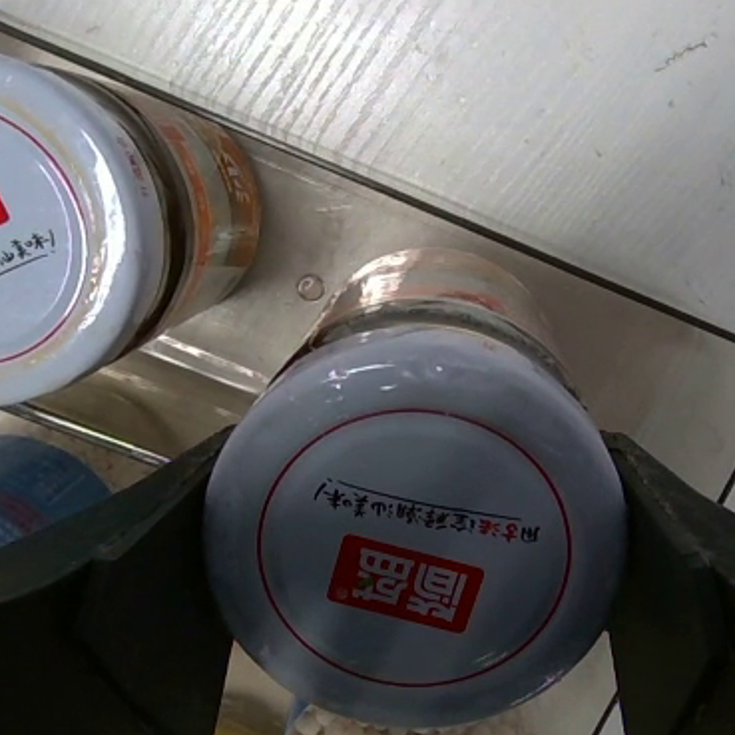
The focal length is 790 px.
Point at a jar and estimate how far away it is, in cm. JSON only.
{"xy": [36, 218], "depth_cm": 13.2}
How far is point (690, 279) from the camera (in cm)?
23.4
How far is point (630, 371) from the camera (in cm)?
24.0
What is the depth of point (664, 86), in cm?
22.0
